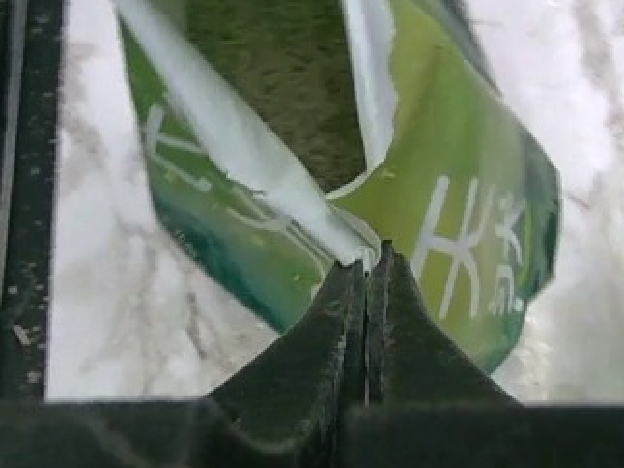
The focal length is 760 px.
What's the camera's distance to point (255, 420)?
The distance between the lens and point (255, 420) is 3.0 inches.
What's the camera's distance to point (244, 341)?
The distance between the lens and point (244, 341) is 13.6 inches.
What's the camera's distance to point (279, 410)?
The distance between the lens and point (279, 410) is 3.1 inches.
